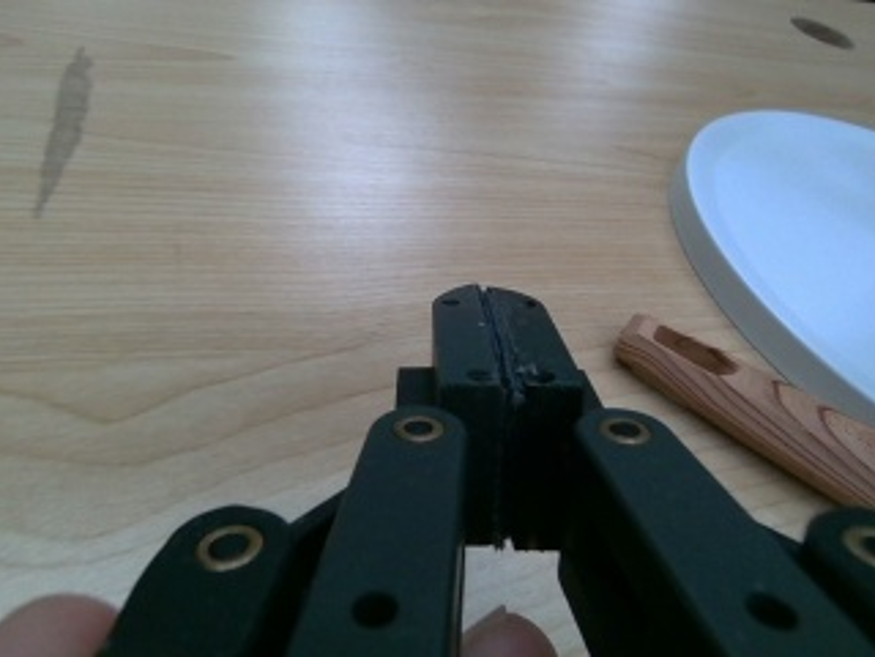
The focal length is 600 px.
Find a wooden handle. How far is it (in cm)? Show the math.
Pixel: (840, 455)
Endpoints: (800, 478), (834, 412)
Size in the image = sqrt((834 - 800)**2 + (478 - 412)**2) = 74 px
Actual size ~ 1.8 cm
Depth = focal length * actual size / size in the image = 600 * 1.8 / 74 = 14.6 cm
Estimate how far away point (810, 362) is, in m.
0.17
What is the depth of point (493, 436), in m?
0.07
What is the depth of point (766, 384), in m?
0.15
